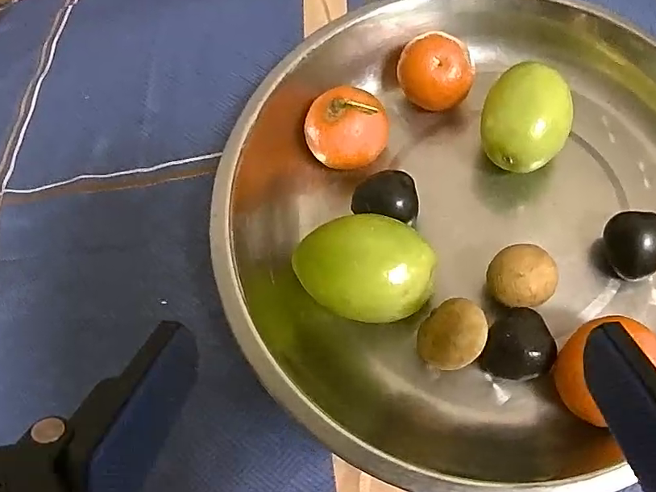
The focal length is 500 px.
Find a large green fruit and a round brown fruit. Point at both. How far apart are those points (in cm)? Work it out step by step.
Large green fruit: at (364, 266), depth ≈ 16.8 cm
Round brown fruit: at (521, 273), depth ≈ 17.1 cm
Offset across the image ≈ 5.6 cm
Depth offset = 17.1 - 16.8 = 0.3 cm
Straight-line distance = √(offset across the image² + depth offset²) = √(5.6² + 0.3²) = 5.6 cm
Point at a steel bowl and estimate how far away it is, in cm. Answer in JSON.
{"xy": [651, 142], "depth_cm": 21.9}
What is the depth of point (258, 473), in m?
0.16
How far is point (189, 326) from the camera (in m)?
0.19
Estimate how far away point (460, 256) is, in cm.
20.1
